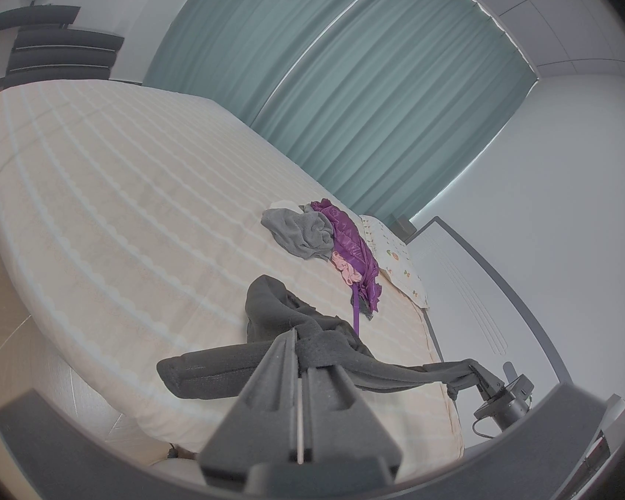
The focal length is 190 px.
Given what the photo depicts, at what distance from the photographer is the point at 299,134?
1473 millimetres

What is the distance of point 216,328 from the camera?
0.868 ft

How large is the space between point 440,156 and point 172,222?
1.944 metres

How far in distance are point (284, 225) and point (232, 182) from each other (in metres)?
0.238

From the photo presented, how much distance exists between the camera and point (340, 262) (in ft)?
2.143

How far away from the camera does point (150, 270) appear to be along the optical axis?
0.239m

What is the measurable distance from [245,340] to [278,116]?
1726 millimetres

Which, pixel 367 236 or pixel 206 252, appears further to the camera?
pixel 367 236

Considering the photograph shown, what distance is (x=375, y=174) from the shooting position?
1575 mm

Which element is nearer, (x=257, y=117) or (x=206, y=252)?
(x=206, y=252)

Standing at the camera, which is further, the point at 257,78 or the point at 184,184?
the point at 257,78

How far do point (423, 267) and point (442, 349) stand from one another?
1.875 ft

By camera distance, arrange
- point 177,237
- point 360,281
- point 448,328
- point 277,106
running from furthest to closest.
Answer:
point 277,106 → point 448,328 → point 360,281 → point 177,237

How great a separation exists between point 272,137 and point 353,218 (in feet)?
3.376

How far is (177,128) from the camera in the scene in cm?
52.9

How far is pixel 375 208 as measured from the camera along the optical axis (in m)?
1.750

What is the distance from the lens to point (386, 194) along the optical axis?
1665 mm

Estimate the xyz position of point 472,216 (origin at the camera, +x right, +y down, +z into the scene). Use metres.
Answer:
(1.094, -0.211, 1.076)

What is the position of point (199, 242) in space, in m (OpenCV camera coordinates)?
(-0.221, -0.012, 0.340)

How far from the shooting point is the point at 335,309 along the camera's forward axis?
0.505 m

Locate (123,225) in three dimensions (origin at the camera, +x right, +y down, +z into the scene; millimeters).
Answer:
(-323, -38, 237)

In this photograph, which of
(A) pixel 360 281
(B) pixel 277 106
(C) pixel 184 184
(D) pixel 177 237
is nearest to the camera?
(D) pixel 177 237

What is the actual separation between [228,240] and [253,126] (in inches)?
61.66
